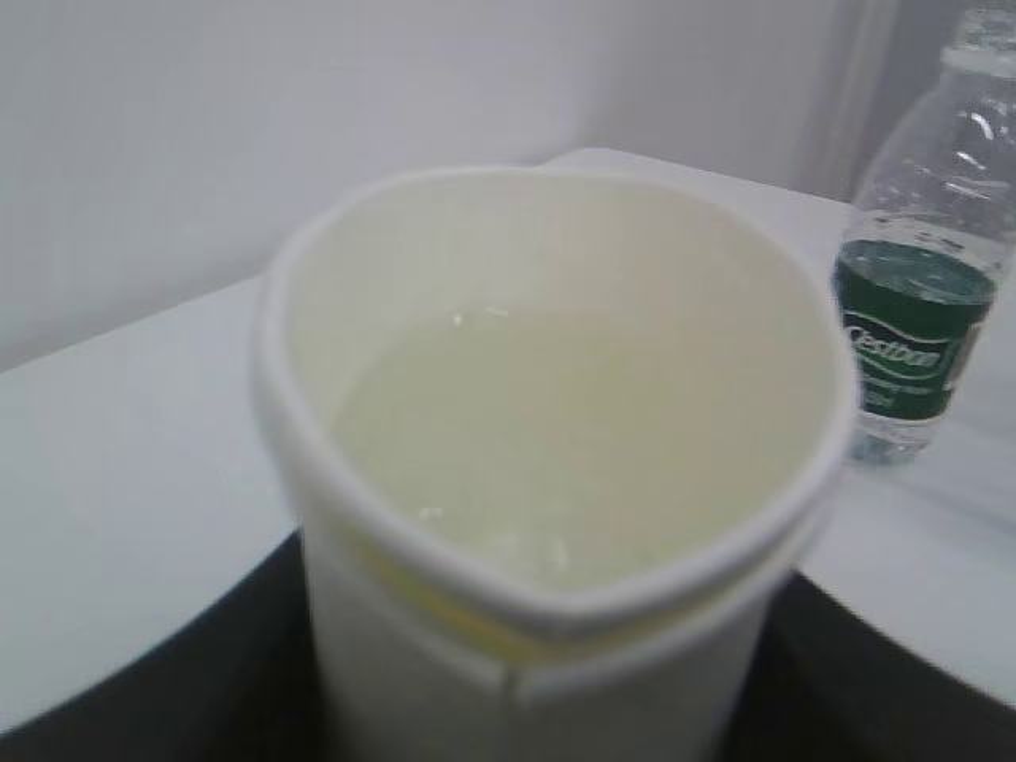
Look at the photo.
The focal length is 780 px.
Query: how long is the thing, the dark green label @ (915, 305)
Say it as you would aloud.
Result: Seven centimetres
